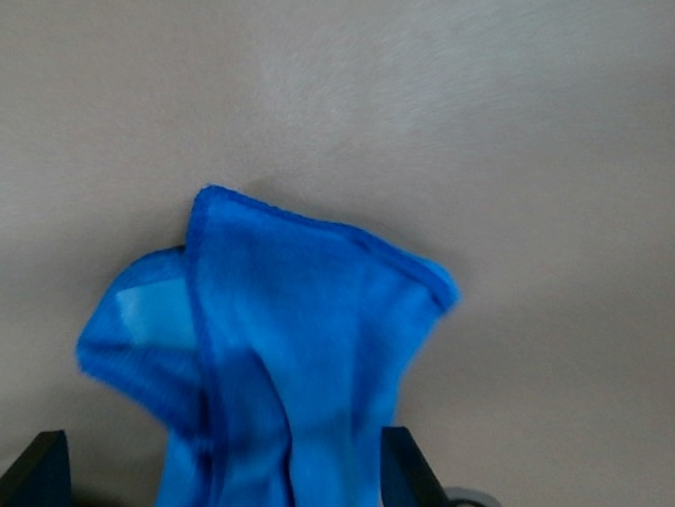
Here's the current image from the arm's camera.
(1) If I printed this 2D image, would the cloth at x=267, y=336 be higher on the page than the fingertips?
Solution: Yep.
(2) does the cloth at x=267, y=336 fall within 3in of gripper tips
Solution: Yep.
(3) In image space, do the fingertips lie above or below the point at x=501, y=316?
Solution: Below.
